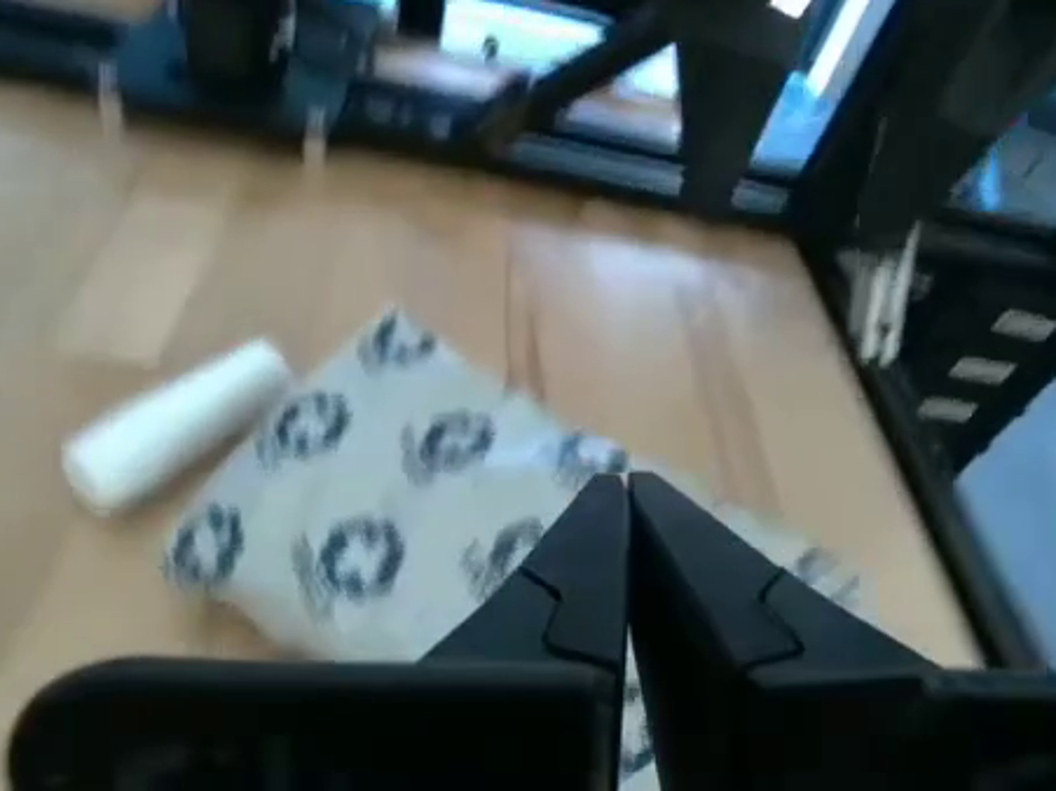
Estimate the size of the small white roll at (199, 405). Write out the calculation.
Physical size ≈ 8.4 cm
Opposite edges: (76, 488), (278, 353)
Size in pixels = √((278 - 76)² + (488 - 353)²) = 243 px
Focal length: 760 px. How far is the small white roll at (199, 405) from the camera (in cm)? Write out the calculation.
Depth = focal length · physical size / size in pixels = 760 · 8.4 / 243 = 26.3 cm
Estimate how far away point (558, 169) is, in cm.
47.1
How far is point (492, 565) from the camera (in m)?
0.239
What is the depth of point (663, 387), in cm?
37.2
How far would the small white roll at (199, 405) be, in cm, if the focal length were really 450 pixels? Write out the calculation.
Depth = focal length · physical size / size in pixels = 450 · 8.4 / 243 = 15.6 cm
